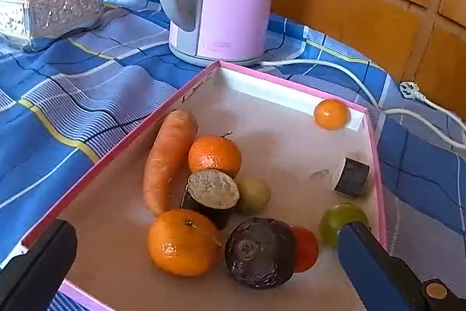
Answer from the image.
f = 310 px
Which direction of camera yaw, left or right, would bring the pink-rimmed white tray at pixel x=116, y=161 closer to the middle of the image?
left
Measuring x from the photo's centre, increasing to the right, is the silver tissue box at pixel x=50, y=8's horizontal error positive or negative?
negative
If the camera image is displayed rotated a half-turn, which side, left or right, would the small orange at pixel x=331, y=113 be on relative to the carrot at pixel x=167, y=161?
left
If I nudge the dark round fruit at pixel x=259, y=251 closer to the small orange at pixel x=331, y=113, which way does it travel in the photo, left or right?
right
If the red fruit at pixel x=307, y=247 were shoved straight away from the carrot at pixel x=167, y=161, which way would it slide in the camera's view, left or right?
right
